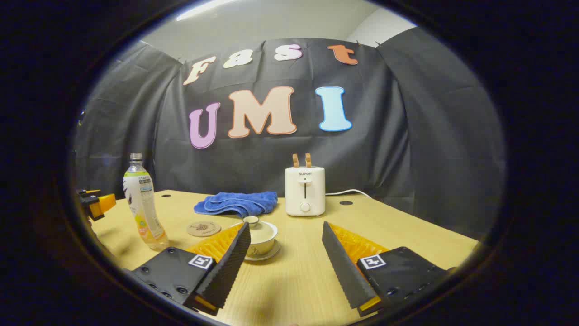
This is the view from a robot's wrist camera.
Query: Note to self: check how much farther the white toaster at 305,190 is from the camera than the round coaster at 203,228. Measure in centimeters. Reply in plain English.
Result: The offset in depth of the white toaster at 305,190 relative to the round coaster at 203,228 is 14.2 cm.
Query: Note to self: check how much farther point 283,174 is from the camera than the teacup at 261,237. Measure in centimeters. Reply in plain English.
Result: The offset in depth of point 283,174 relative to the teacup at 261,237 is 62.0 cm.
Query: Note to self: check how much farther point 181,88 is from the camera than the folded blue cloth at 237,203. Measure in centimeters. Reply in plain English.
Result: The offset in depth of point 181,88 relative to the folded blue cloth at 237,203 is 38.0 cm.
Query: Note to self: check how much farther point 185,216 is from the camera than point 220,248. Measure in centimeters. Reply in plain English.
Result: The offset in depth of point 185,216 relative to point 220,248 is 30.7 cm.
Query: Note to self: check how much farther point 371,160 is from the camera than point 320,251. Measure in centimeters. Reply in plain English.
Result: The offset in depth of point 371,160 relative to point 320,251 is 47.4 cm.
Query: Checking: how far is the teacup at 261,237 from the folded blue cloth at 237,203? Measure in centimeters. Reply in plain English.
Result: The straight-line distance between the teacup at 261,237 and the folded blue cloth at 237,203 is 27.9 cm.
